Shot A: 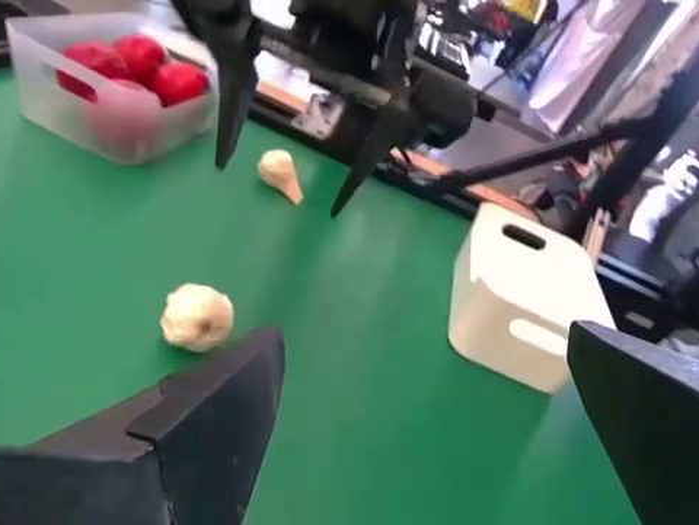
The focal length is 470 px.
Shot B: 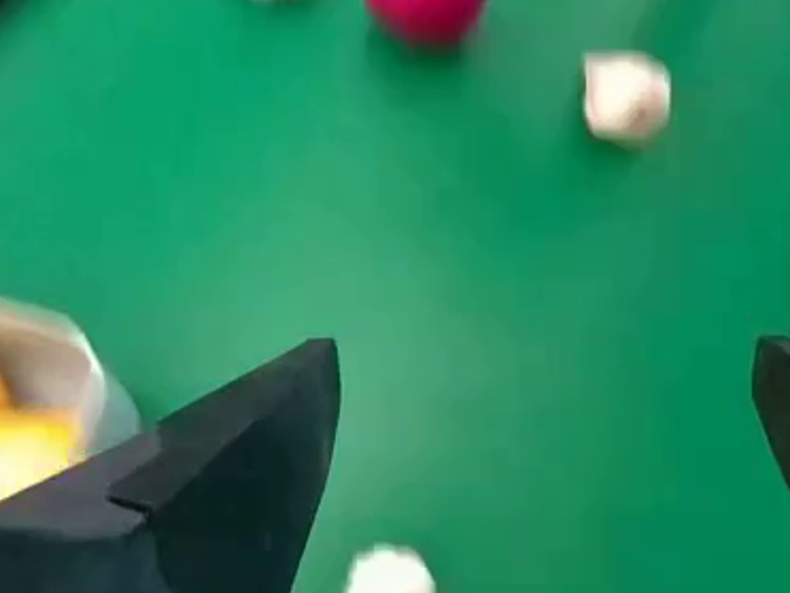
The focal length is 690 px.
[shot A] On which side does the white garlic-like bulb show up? left
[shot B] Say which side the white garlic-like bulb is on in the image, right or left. right
